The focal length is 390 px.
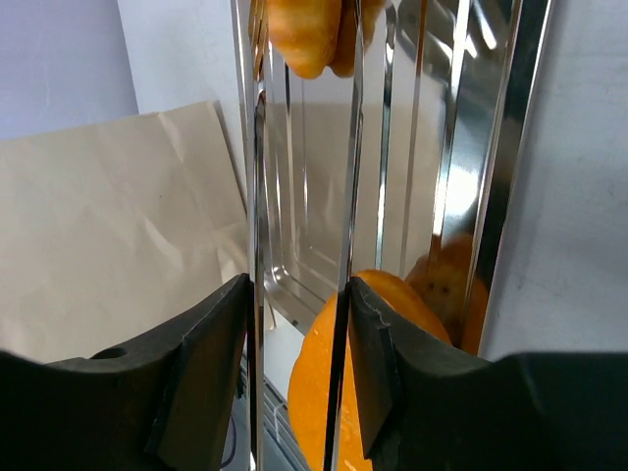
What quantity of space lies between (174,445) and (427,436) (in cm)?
4.6

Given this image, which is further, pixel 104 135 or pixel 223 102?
pixel 223 102

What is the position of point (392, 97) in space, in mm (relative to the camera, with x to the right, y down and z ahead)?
(44, -82, 217)

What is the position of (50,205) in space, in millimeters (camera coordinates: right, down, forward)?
(-216, -29, 311)

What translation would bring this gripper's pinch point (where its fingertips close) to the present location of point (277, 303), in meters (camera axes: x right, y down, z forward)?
(-0.034, 0.051, 0.267)

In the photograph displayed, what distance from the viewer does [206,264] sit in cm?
38.1

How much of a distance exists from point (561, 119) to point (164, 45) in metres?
0.514

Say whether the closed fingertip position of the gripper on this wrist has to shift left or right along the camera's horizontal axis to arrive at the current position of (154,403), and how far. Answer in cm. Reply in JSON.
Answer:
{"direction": "left", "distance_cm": 2.0}

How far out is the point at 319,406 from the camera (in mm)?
231

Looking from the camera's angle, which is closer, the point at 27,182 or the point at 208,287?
the point at 27,182

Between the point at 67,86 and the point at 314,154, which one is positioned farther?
the point at 67,86

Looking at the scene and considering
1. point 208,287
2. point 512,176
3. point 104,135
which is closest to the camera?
point 512,176

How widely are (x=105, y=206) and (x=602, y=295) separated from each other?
351mm

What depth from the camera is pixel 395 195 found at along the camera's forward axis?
9.21 inches

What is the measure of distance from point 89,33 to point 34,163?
0.502 meters

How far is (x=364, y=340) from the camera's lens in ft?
0.331

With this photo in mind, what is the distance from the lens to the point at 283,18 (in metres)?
0.221

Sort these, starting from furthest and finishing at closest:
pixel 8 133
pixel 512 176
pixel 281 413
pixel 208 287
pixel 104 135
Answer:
pixel 8 133
pixel 281 413
pixel 208 287
pixel 104 135
pixel 512 176

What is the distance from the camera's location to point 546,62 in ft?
0.492

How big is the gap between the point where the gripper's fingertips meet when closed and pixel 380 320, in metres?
0.056

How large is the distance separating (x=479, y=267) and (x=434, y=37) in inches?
4.56

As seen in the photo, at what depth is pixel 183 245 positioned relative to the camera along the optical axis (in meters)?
0.364

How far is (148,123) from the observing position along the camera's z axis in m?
0.370

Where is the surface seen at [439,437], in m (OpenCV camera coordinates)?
(0.017, 0.027, 0.053)

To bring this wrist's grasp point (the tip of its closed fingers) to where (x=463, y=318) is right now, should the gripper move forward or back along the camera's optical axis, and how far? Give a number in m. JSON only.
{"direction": "forward", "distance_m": 0.061}

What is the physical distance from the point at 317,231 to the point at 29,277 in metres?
0.232

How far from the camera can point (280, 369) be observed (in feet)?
1.528
